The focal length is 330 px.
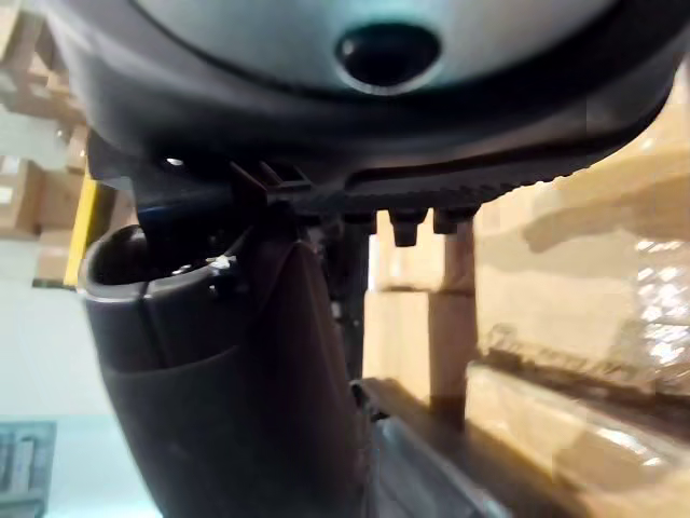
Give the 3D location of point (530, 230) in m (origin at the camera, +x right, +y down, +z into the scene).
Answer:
(0.105, -0.020, 0.193)

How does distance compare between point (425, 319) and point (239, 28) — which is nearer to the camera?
point (239, 28)

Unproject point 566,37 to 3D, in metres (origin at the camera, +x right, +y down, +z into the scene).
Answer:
(0.027, -0.029, 0.041)

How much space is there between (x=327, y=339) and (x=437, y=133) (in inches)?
1.88

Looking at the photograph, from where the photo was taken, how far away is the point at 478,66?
44mm

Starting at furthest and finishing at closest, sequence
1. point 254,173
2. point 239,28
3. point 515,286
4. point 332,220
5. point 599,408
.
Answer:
point 515,286 → point 599,408 → point 332,220 → point 254,173 → point 239,28

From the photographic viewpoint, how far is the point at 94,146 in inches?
2.33

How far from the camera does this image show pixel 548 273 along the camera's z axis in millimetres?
182

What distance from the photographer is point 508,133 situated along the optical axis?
5.1 centimetres

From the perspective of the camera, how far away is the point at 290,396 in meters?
0.06

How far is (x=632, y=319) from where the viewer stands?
0.15 meters

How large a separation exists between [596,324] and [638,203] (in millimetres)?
59

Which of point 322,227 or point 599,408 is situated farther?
point 599,408

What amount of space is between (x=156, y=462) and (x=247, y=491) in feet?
0.06

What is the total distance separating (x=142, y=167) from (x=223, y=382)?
1.59 inches

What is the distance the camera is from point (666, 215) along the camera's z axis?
0.447ft

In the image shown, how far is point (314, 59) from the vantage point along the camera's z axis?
0.04m

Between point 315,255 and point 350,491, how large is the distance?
0.182 ft

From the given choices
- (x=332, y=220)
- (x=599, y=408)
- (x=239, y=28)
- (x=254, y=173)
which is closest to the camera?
(x=239, y=28)

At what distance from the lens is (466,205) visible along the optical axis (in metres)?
0.08

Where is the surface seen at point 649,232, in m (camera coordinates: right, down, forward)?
(0.130, -0.014, 0.142)

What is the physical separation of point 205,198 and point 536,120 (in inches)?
2.17

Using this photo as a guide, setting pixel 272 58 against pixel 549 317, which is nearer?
pixel 272 58
